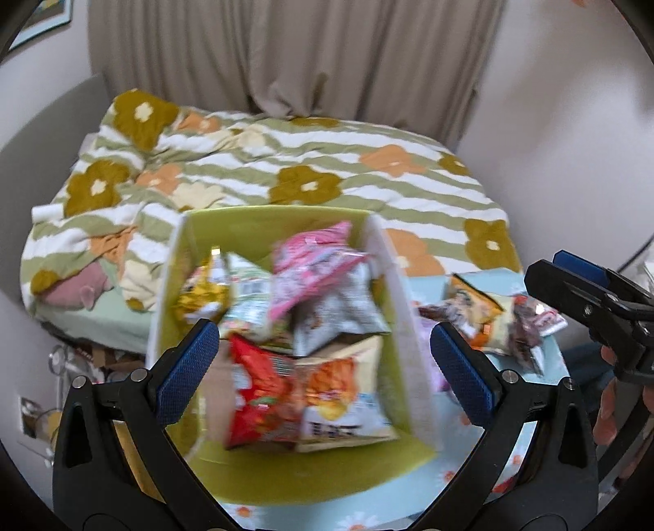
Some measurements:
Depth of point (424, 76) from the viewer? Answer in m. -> 1.036 meters
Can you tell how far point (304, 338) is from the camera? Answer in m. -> 0.297 meters
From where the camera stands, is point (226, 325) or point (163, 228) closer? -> point (226, 325)
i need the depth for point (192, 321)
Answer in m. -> 0.231 meters
